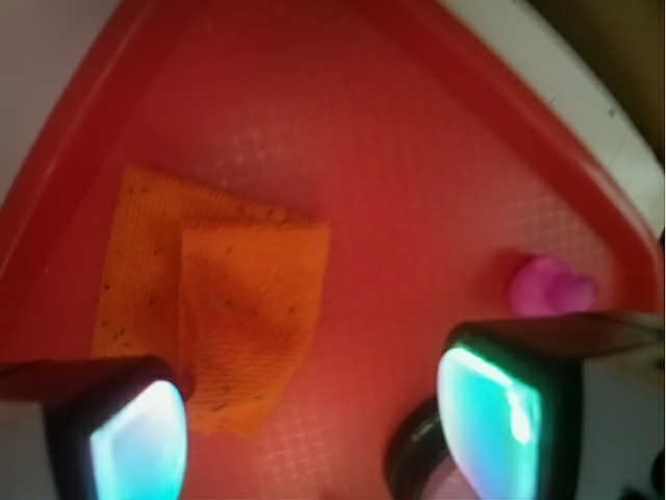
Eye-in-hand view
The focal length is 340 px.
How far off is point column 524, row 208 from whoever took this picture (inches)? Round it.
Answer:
6 in
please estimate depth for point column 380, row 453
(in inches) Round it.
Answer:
6 in
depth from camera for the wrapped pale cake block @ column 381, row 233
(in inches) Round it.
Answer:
no wrapped pale cake block in view
